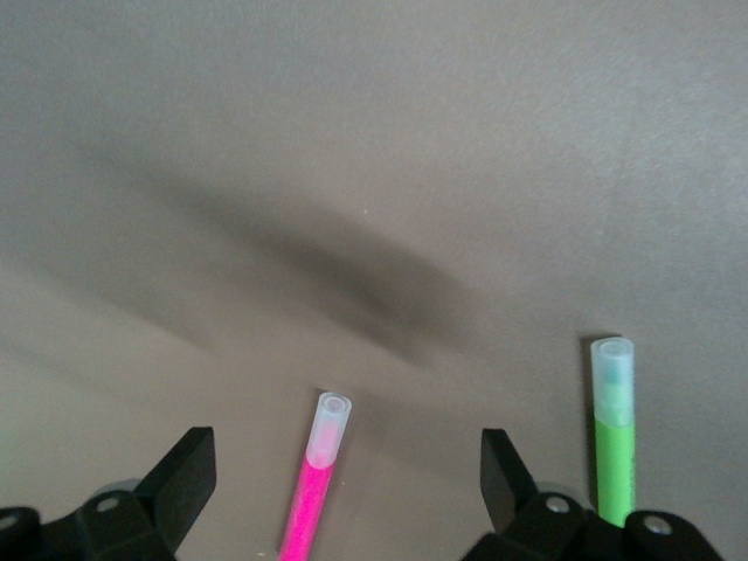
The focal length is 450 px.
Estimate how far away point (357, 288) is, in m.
0.187
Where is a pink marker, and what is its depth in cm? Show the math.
Position in the image: (317, 484)
Edge pixels: (300, 474), (330, 482)
Size in pixels = √((330 - 300)² + (482 - 474)²) = 31 px
True size ≈ 1.6 cm
Distance from the camera = focal length × true size / size in pixels = 450 × 1.6 / 31 = 23.2 cm
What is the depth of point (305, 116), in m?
0.162
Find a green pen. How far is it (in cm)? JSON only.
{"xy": [614, 438], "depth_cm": 18.9}
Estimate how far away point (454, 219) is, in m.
0.169
